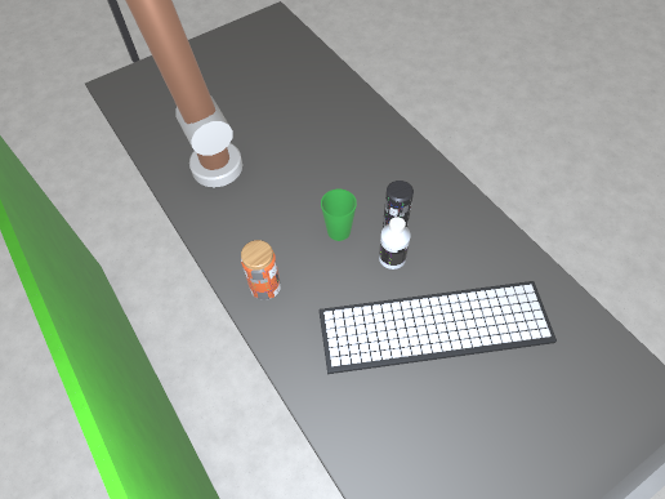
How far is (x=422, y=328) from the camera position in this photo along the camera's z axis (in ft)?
3.334

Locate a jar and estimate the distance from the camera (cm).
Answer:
(260, 270), 97.4 cm

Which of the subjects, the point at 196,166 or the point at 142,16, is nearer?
the point at 142,16

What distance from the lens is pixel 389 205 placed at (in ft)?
3.479

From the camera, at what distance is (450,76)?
250.6cm

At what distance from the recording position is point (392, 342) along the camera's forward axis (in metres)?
1.002

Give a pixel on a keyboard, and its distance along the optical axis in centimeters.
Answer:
(433, 326), 101.7 centimeters

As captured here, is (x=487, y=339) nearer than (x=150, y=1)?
No

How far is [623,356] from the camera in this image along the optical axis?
0.997 m

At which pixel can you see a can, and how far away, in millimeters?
(397,201), 1037 millimeters

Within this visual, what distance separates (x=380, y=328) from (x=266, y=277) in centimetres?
23.8

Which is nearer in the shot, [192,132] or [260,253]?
[260,253]

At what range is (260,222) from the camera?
117.5 centimetres

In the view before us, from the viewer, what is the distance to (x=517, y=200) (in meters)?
2.117

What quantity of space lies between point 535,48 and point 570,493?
2280mm

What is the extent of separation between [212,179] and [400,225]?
0.456 metres

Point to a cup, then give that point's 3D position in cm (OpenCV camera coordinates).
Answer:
(338, 206), at (1.2, -9.0, 113.1)

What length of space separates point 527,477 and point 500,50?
2222mm

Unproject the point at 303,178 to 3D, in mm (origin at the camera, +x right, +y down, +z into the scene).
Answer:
(-67, -164, 1239)

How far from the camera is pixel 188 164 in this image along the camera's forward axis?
126.9 cm

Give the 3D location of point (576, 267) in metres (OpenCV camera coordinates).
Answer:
(0.888, 0.066, 1.951)
